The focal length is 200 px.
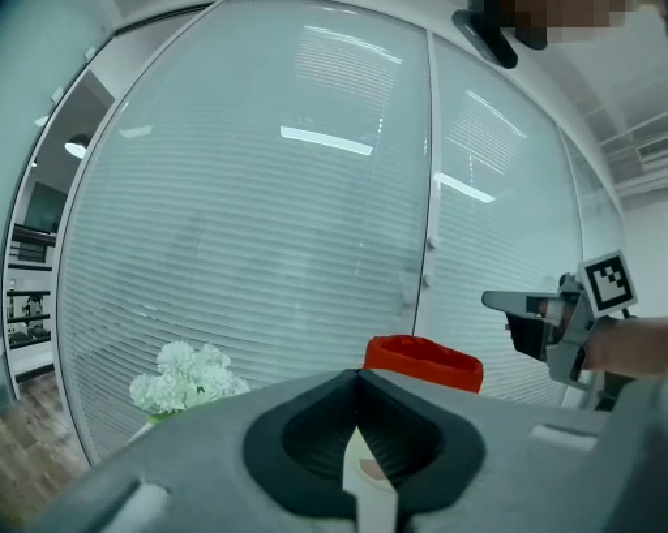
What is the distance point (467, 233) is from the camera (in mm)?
481

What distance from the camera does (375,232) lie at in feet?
1.494

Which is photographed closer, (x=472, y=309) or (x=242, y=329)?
(x=242, y=329)

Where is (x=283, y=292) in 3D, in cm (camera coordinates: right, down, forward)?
(-10.9, 5.5, 41.9)

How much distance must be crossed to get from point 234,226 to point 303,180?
18.7 centimetres

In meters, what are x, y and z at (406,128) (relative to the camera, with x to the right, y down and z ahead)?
(0.203, -0.416, 0.495)

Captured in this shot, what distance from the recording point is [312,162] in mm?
451

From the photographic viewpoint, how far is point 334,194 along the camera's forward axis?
45.1cm

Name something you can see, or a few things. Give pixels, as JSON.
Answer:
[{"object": "container", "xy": [422, 360]}]

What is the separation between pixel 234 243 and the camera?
0.415 meters

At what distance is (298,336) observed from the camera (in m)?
0.414

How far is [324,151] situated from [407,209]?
0.837ft

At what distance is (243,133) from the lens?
17.13 inches

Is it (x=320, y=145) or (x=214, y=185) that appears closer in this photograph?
(x=214, y=185)

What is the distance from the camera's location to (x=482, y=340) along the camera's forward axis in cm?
46.1

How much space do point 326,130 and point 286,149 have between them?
0.118 meters

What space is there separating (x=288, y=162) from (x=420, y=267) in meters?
0.412

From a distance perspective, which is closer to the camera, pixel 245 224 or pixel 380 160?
pixel 245 224
